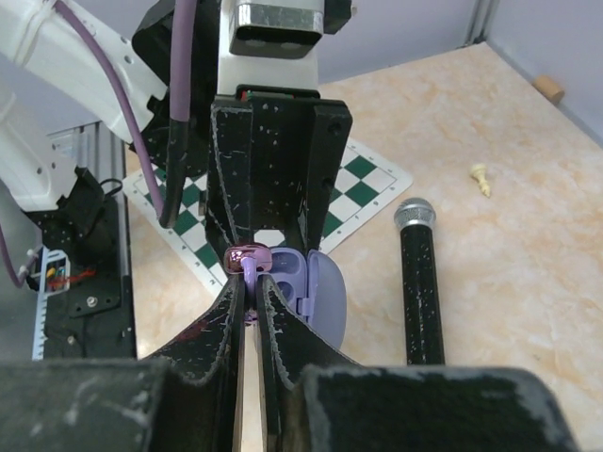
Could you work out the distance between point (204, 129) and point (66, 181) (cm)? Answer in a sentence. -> A string stretched from point (204, 129) to point (66, 181) would measure 23.0 cm.
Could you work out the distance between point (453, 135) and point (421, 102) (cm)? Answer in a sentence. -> A string stretched from point (453, 135) to point (421, 102) would measure 9.3 cm.
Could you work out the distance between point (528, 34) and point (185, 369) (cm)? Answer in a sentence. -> A string stretched from point (528, 34) to point (185, 369) would measure 87.4 cm.
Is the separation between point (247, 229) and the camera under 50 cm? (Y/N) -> Y
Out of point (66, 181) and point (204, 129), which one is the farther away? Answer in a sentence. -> Out of point (66, 181) and point (204, 129), the one further from the camera is point (66, 181).
